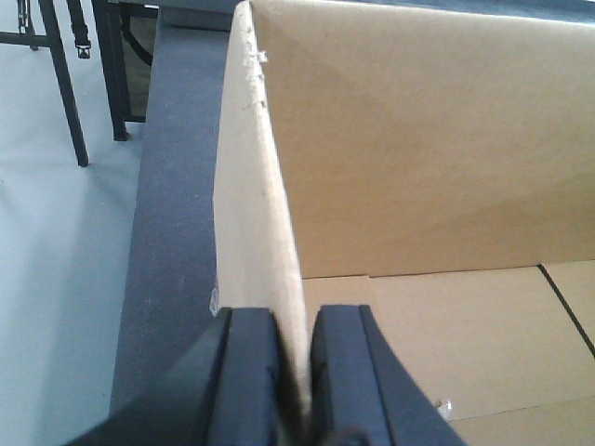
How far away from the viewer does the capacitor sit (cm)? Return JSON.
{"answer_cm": null}
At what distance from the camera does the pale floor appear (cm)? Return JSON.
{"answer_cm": 140}
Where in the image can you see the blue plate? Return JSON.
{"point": null}
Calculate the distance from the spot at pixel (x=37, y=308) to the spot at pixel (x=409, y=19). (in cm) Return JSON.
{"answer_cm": 143}
